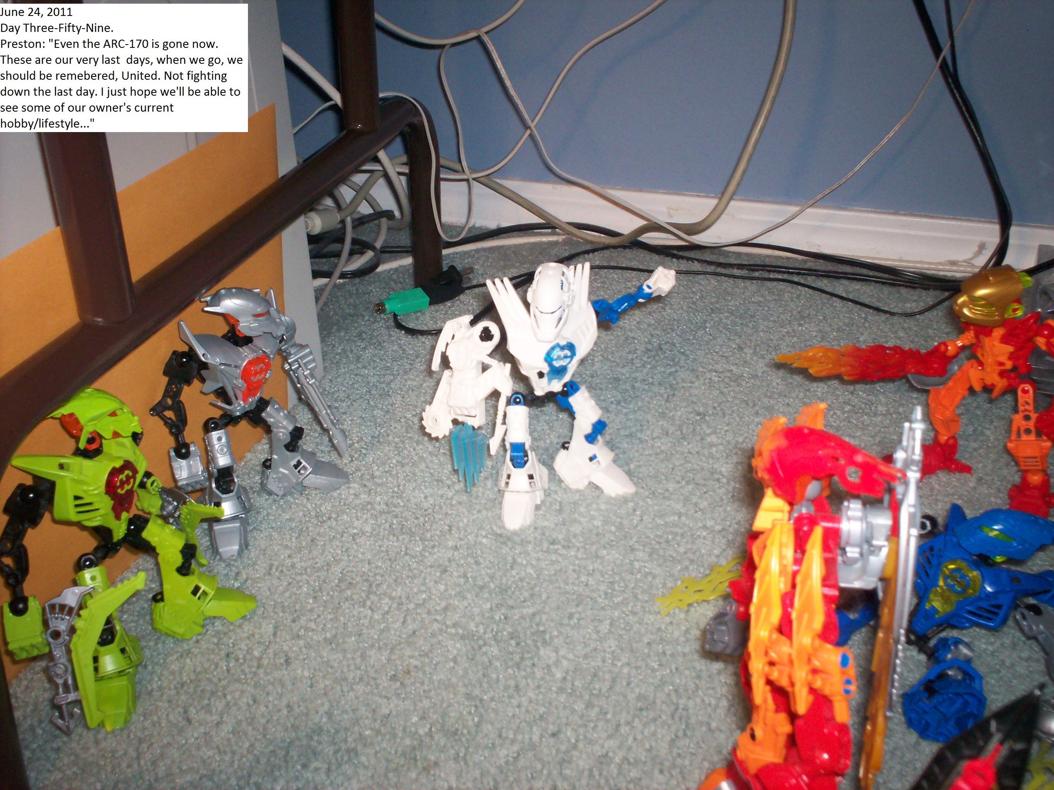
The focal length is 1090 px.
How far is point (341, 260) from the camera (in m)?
0.918
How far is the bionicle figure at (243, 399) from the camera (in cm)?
64.4
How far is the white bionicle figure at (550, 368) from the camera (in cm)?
67.0
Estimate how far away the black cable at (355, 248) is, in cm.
99.0
